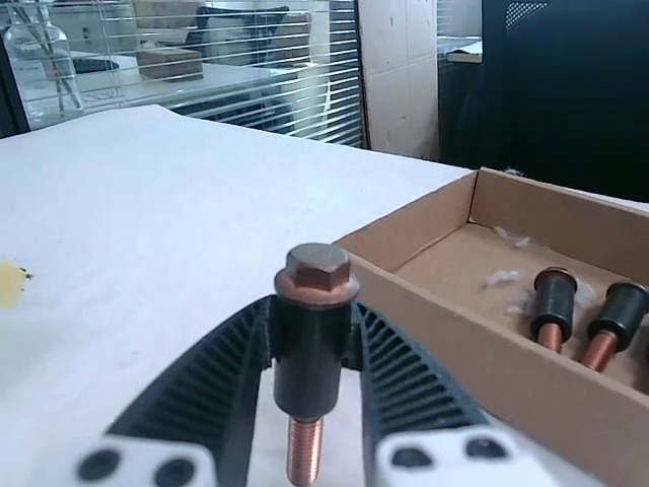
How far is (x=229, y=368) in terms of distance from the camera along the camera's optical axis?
0.325 ft

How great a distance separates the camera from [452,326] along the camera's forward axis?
0.185 metres

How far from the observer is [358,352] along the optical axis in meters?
0.117

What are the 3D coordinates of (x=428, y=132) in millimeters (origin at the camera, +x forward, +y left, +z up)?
(1523, -320, 371)

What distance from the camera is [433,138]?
1.559m

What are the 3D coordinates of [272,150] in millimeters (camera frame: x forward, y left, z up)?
(526, 69, 107)

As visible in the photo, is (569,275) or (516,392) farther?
(569,275)

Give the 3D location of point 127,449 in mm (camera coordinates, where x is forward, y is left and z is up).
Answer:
(74, 33, -33)

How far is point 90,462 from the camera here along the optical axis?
71 millimetres

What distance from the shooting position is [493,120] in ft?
2.082

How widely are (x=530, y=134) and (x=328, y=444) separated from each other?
0.541 m

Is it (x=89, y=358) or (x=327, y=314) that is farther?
(x=89, y=358)

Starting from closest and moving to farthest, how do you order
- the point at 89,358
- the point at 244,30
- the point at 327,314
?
1. the point at 327,314
2. the point at 89,358
3. the point at 244,30

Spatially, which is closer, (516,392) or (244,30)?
(516,392)

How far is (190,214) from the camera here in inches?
14.90

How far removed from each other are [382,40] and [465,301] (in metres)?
1.116

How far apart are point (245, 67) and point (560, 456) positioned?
106.8 centimetres

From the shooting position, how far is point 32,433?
0.190 m

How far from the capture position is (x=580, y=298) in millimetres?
256

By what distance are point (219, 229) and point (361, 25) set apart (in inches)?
37.99

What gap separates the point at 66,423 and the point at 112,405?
0.060ft

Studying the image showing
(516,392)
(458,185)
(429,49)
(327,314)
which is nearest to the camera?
(327,314)

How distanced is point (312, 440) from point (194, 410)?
5.7 centimetres
